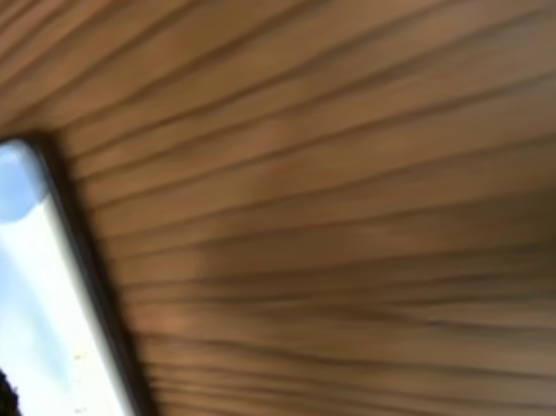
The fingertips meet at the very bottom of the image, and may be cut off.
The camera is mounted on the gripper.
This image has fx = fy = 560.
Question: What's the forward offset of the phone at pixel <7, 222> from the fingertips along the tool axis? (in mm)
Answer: 69

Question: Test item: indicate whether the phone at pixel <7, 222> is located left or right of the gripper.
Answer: left

